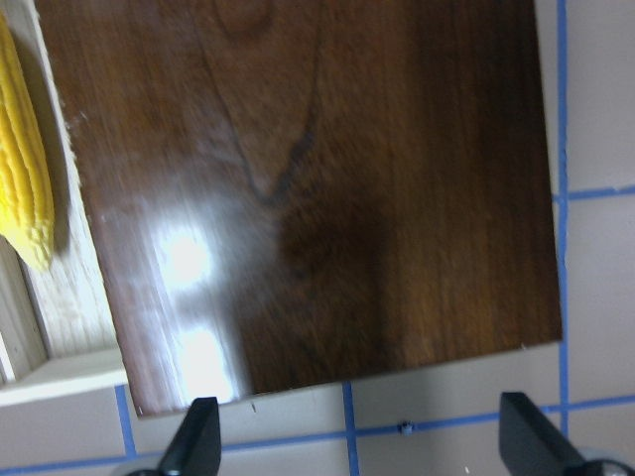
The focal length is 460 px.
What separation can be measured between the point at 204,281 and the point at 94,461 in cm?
37.5

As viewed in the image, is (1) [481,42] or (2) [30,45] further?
(2) [30,45]

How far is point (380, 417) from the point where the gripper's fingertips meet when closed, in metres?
0.382

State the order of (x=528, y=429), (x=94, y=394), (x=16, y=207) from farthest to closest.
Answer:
(x=94, y=394) > (x=16, y=207) > (x=528, y=429)

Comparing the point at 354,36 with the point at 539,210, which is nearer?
the point at 354,36

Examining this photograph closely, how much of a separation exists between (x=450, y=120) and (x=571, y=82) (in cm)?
29.6

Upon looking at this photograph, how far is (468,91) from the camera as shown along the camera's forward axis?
252mm

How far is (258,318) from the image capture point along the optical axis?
0.877 feet

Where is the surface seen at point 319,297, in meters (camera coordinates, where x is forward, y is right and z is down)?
(0.267, 0.000, 0.034)

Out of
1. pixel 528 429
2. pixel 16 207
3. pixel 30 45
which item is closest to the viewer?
pixel 528 429

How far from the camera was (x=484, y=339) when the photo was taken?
27.6cm

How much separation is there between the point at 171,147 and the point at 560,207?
1.343ft

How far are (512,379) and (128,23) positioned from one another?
495 millimetres

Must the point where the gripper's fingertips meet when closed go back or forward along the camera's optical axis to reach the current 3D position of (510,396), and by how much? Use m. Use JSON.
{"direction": "back", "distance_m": 0.021}

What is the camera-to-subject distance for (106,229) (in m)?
0.253

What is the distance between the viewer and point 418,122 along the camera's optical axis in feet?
0.832

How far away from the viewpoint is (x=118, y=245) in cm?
25.5

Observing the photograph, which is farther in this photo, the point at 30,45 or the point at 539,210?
the point at 30,45

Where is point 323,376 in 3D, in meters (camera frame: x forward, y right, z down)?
(0.275, 0.002, 0.082)

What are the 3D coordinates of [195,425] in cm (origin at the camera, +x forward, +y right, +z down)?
(12.6, -3.4, 5.1)

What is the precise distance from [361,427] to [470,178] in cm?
35.3

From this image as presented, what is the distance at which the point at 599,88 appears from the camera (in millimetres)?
469

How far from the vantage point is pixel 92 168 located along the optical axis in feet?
0.811

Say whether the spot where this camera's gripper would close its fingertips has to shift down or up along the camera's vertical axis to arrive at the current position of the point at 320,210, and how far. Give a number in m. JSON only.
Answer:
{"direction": "up", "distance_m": 0.074}

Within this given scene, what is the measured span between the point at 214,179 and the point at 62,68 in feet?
0.315

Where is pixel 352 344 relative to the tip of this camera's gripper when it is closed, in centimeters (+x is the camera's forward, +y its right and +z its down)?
(11.3, 0.7, 0.5)

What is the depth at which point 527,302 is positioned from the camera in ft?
0.898
